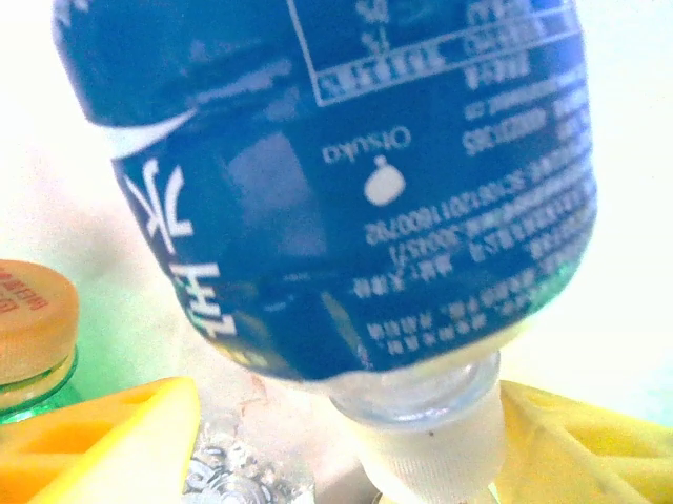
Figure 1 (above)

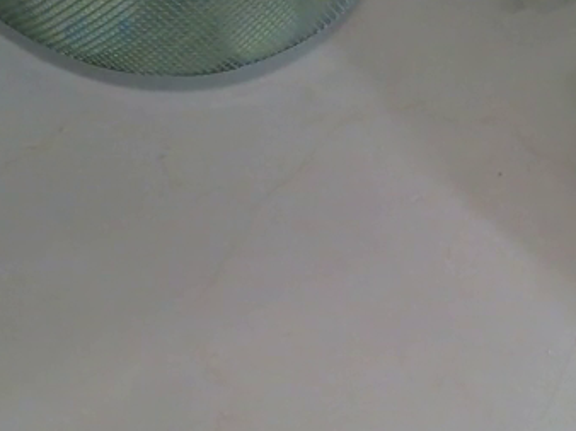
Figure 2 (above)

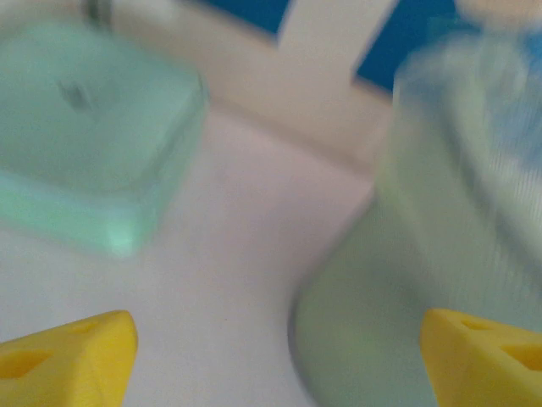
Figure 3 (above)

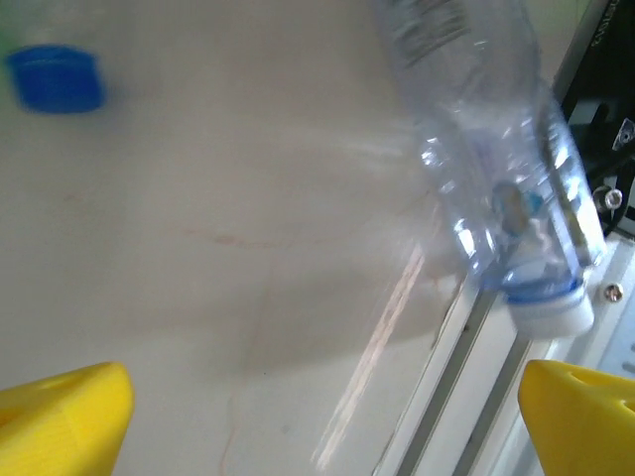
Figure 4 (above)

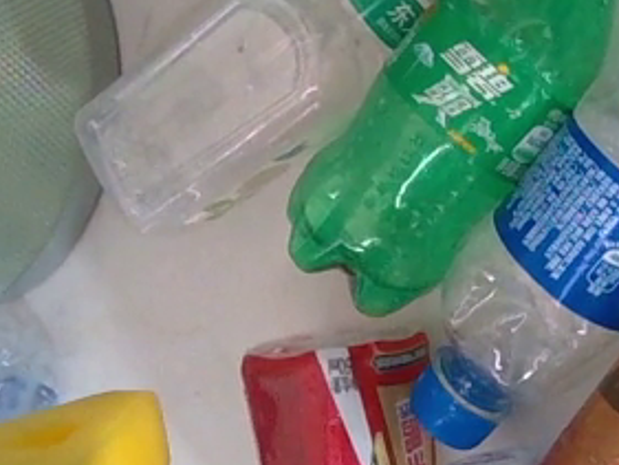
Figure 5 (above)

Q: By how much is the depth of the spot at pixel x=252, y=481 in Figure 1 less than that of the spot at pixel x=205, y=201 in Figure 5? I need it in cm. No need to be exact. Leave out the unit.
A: 18
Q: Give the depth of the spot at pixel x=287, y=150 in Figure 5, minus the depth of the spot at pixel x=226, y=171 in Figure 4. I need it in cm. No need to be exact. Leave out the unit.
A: 12
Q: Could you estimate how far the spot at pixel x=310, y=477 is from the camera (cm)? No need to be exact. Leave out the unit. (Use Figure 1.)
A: 14
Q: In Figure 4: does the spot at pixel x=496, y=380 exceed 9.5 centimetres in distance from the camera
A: Yes.
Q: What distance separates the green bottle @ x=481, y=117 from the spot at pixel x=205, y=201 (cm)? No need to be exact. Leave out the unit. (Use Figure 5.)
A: 11
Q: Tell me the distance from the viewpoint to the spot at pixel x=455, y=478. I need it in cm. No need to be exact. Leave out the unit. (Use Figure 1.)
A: 7
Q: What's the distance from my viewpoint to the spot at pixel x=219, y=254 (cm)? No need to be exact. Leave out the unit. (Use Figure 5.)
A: 39
